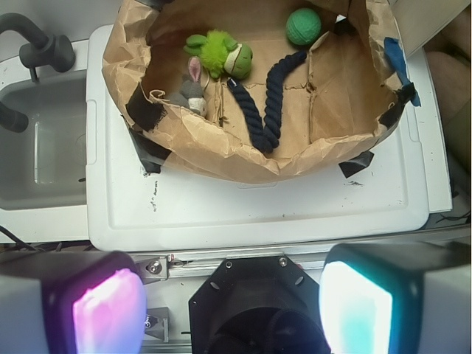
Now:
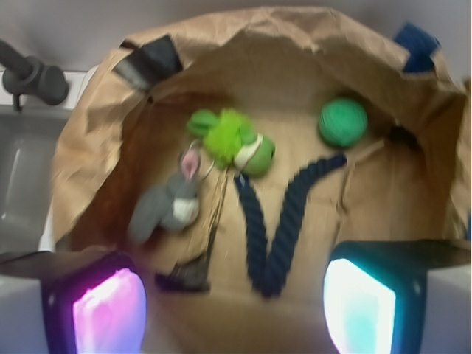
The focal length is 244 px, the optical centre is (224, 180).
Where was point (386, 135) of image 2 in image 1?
[332, 31]
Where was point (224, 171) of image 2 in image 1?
[218, 81]
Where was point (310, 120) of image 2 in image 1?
[274, 33]
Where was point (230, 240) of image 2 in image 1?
[234, 129]
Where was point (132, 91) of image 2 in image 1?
[151, 10]
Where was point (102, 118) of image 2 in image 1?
[133, 32]
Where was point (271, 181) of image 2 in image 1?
[254, 81]
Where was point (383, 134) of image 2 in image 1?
[330, 30]
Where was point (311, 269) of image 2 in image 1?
[297, 136]
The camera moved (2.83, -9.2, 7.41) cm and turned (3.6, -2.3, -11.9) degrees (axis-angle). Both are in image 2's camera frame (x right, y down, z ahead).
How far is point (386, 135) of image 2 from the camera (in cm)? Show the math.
Same point in image 1: (332, 31)
Lens distortion: too large to triangulate
Depth ≈ 21.8 cm
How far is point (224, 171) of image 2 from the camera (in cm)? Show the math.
Same point in image 1: (218, 81)
Lens distortion: small
Without the rotation = (218, 81) rotated by (-3.6, 2.3, 11.9) degrees = (246, 100)
Parallax in y = 100 − 171 = -71 px
Pixels from centre = 100 − 180 = -80 px
Depth = (focal length × move down − pixels from centre × move ahead) ÷ parallax = (244 × (-9.2) − (-80) × 7.41) ÷ (-71) = (-2244.8 − (-592.8)) ÷ (-71) = -1652 ÷ (-71) = 23.3 cm
